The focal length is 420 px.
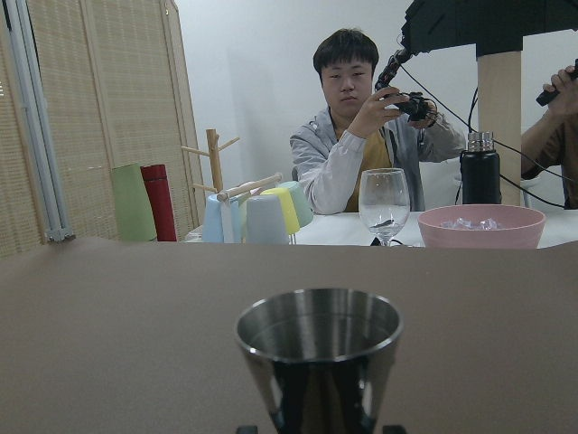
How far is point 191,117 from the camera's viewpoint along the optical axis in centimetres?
211.8

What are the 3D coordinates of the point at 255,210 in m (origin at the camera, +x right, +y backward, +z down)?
(-0.058, -0.707, -0.015)

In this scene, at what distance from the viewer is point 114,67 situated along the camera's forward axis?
1598 mm

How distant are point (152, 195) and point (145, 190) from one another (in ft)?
0.11

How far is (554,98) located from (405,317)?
105.1 cm

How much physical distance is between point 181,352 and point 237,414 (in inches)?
3.94

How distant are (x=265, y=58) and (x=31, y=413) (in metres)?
2.50

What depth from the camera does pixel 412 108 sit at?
1.06 meters

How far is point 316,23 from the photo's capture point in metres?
2.38

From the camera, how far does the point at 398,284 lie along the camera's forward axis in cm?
43.6

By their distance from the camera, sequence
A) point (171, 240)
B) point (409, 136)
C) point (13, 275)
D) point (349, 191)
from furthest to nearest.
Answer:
point (409, 136) > point (349, 191) > point (171, 240) > point (13, 275)

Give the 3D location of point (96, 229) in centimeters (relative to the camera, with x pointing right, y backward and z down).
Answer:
(-69.0, -149.8, 3.5)

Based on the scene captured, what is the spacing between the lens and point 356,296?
0.445 ft

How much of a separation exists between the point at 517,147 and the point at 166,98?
140.9 centimetres

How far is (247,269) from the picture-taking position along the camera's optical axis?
1.742ft

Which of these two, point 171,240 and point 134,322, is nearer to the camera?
point 134,322

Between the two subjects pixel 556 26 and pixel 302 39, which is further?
pixel 302 39

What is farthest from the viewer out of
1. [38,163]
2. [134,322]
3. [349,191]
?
[349,191]

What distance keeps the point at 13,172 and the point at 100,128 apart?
17.39 inches

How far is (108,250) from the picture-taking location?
0.69 meters

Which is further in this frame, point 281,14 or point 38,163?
point 281,14

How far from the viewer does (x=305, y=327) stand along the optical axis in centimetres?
14.0

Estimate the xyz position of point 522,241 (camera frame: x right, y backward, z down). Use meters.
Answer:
(0.344, -0.619, 0.033)
